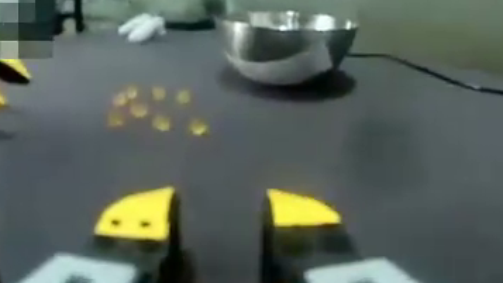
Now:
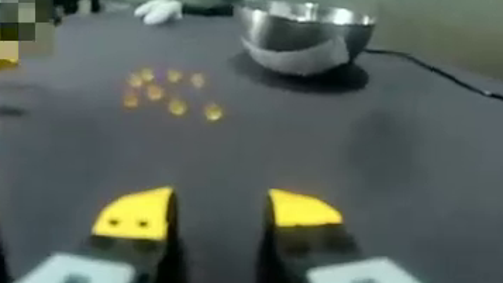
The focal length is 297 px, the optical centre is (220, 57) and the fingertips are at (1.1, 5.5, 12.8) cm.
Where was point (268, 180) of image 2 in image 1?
[262, 185]
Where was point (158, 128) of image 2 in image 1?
[146, 144]
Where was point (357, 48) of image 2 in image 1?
[340, 53]
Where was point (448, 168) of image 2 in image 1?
[442, 165]
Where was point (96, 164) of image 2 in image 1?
[84, 182]
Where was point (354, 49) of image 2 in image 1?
[337, 55]
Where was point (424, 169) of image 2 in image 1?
[417, 169]
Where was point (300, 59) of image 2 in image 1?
[284, 68]
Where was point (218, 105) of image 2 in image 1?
[202, 120]
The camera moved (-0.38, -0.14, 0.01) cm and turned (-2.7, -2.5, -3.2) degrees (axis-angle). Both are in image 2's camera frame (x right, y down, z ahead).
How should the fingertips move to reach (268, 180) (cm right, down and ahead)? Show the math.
Match in image 1: (262, 185)
Lens distortion: too large to triangulate
Depth by eye ≈ 19.3 cm
Right of the camera ≈ 3.3 cm
Down from the camera ≈ 8.6 cm
From the fingertips = (right, down, depth) - fingertips = (3.3, 8.6, 19.3) - (1.1, 5.5, 12.8) = (2.2, 3.1, 6.5) cm
Between the fingers? no
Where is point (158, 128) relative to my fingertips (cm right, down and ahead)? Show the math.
Match in image 1: (146, 144)
Lens distortion: small
Without the rotation = (146, 144) rotated by (2.7, 2.5, 3.2) degrees = (156, 124)
Shift in y = 124 - 128 = -4 px, too small to triangulate
Depth by eye ≈ 25.4 cm
Right of the camera ≈ -5.5 cm
Down from the camera ≈ 6.3 cm
From the fingertips = (right, down, depth) - fingertips = (-5.5, 6.3, 25.4) - (1.1, 5.5, 12.8) = (-6.6, 0.8, 12.6) cm
Between the fingers? no
